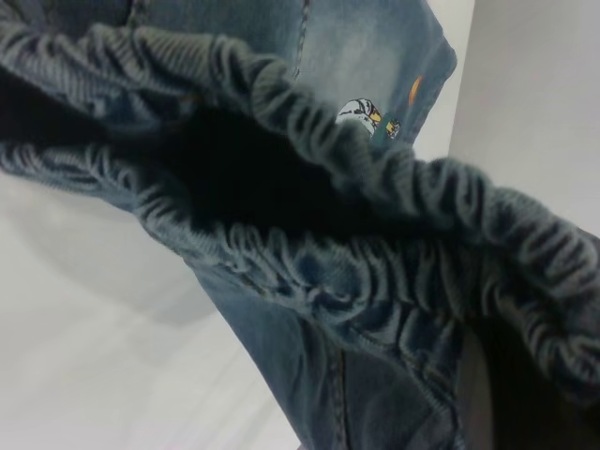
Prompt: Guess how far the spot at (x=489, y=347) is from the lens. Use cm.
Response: About 10.9 centimeters from the camera.

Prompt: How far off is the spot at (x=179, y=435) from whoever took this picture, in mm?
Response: The spot at (x=179, y=435) sits about 414 millimeters away.

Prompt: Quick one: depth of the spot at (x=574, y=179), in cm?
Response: The depth is 68.0 centimeters.

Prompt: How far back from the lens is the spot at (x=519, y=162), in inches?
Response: Somewhere near 28.2 inches.

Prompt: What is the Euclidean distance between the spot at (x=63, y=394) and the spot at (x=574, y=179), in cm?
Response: It comes to 60.0 centimeters.

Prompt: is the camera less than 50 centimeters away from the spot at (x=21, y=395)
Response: Yes

